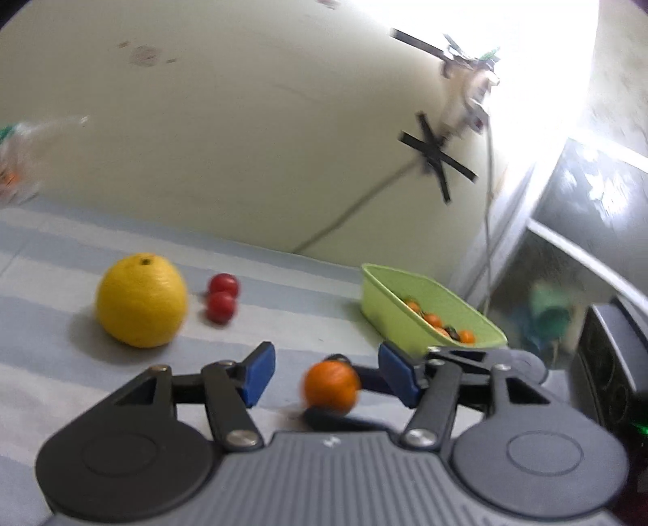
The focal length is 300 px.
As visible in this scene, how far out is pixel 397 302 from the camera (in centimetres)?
31.9

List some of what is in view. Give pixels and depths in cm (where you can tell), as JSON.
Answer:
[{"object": "big yellow citrus", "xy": [141, 300], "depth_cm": 16.1}, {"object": "dark cabinet", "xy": [600, 251]}, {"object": "green tub", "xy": [405, 300]}]

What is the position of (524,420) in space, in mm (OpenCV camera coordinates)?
(48, 36, 57)

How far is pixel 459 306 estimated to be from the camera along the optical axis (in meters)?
0.438

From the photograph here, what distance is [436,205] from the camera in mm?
615

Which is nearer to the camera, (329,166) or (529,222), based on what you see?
(329,166)

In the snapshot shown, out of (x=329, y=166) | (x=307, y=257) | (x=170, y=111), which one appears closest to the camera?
(x=170, y=111)

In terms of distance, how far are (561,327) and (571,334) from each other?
3.3 centimetres

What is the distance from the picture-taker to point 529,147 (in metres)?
0.619

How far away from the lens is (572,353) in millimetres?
520

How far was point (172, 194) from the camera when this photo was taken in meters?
0.390

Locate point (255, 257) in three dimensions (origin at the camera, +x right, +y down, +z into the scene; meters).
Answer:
(-0.108, -0.025, 0.419)

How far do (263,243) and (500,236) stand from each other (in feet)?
1.944

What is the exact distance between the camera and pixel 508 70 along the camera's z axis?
1.637ft

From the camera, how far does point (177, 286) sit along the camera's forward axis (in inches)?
7.39

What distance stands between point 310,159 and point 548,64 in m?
0.756

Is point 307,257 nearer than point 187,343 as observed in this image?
No

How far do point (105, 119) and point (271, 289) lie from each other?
13.50 inches
